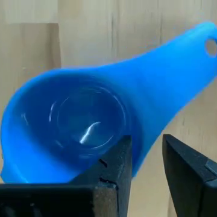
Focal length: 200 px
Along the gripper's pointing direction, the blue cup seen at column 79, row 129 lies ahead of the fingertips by 36 mm.
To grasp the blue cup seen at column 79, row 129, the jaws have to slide left.
